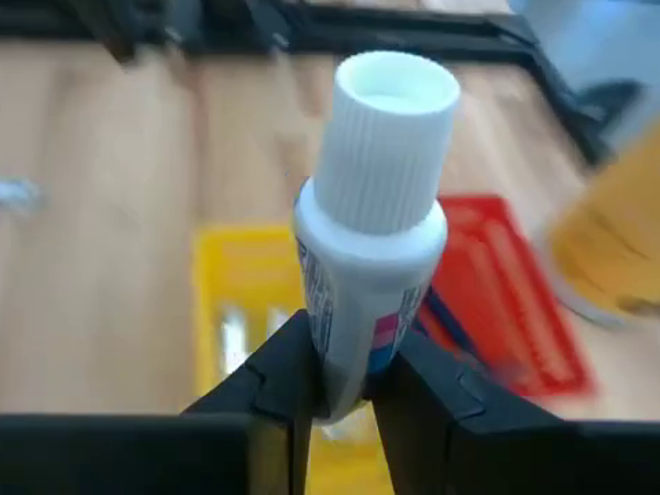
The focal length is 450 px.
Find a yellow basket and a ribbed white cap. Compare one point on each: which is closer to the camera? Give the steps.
Yellow basket: pixel (245, 268), depth ~ 31.0 cm
Ribbed white cap: pixel (398, 90), depth ~ 5.4 cm
Comparison: 5.4 < 31.0
Answer: ribbed white cap
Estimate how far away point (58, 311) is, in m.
0.294
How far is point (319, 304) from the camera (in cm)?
7.2
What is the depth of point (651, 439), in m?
0.035
